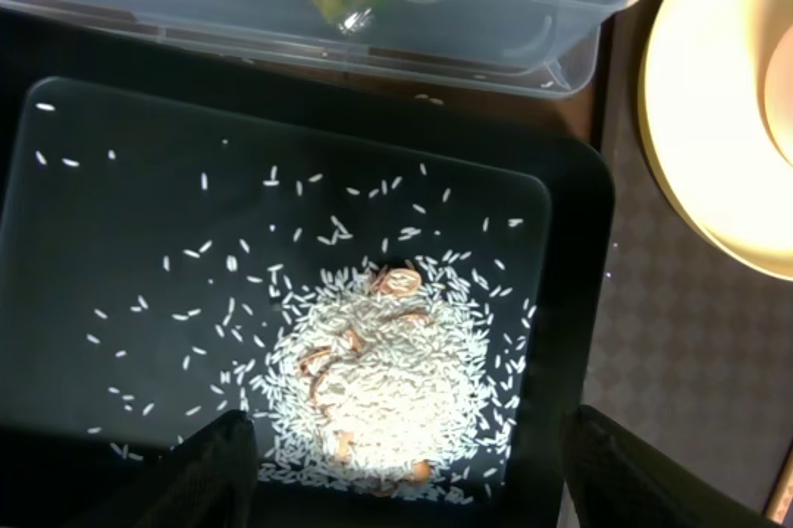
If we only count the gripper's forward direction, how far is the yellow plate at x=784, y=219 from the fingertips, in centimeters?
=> It's 16.8 centimeters.
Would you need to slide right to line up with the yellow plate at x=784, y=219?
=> Yes.
